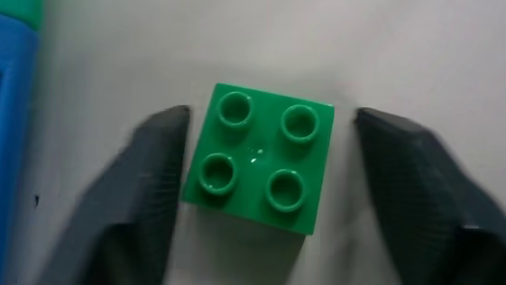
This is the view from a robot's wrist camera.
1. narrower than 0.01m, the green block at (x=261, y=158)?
No
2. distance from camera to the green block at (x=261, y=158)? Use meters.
0.089
